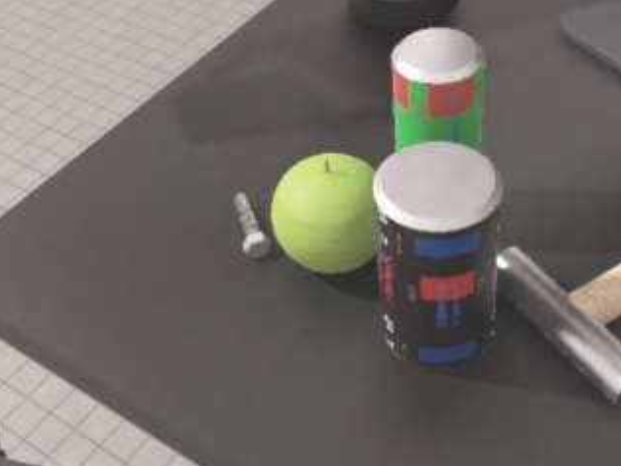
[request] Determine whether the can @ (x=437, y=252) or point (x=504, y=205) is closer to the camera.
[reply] Looks like the can @ (x=437, y=252).
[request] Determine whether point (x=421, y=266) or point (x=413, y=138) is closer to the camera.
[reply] Looks like point (x=421, y=266).
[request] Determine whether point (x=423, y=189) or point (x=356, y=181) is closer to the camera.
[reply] Looks like point (x=423, y=189).
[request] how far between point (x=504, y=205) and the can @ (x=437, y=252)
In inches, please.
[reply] 7.0 in or so.
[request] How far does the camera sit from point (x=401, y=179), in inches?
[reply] Close to 18.1 in.
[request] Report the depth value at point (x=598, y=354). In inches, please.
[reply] Somewhere near 19.3 in.
